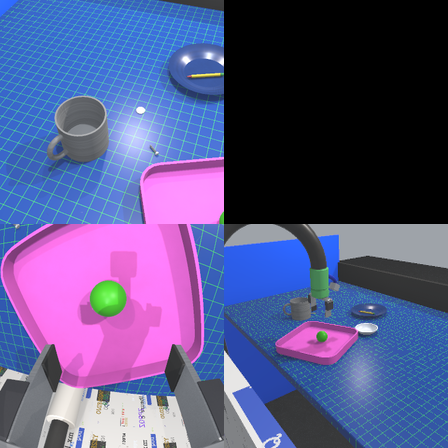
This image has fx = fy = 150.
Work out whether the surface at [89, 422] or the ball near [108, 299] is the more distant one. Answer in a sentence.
Of the surface at [89, 422] and the ball near [108, 299], the one with the larger depth is the surface at [89, 422].
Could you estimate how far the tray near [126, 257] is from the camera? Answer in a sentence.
The tray near [126, 257] has a depth from the camera of 164 mm.
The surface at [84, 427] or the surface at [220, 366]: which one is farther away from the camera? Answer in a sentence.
Of the surface at [84, 427] and the surface at [220, 366], the more distant from the viewpoint is the surface at [84, 427].
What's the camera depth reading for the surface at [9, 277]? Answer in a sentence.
The surface at [9, 277] sits 170 mm from the camera.
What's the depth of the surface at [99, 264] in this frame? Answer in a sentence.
The image puts the surface at [99, 264] at a depth of 171 mm.
